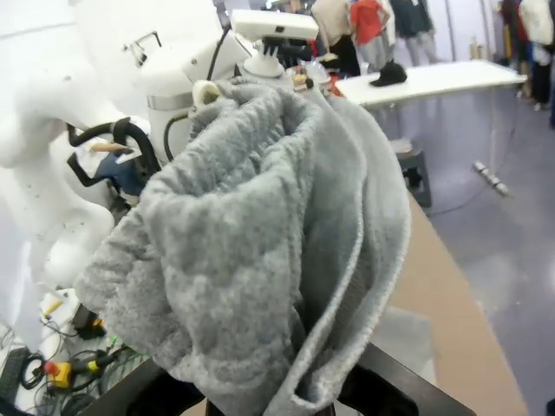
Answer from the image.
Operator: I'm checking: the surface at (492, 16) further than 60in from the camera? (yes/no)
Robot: yes
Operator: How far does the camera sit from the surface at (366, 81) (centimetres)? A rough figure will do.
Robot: 180cm, roughly.
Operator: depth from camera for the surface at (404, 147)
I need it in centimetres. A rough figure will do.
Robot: Roughly 188cm.
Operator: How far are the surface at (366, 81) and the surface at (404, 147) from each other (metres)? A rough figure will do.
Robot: ~0.49m
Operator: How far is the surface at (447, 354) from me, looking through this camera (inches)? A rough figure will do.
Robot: I'd say 16in.
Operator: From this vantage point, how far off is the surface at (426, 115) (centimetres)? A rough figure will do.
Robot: Looks like 317cm.
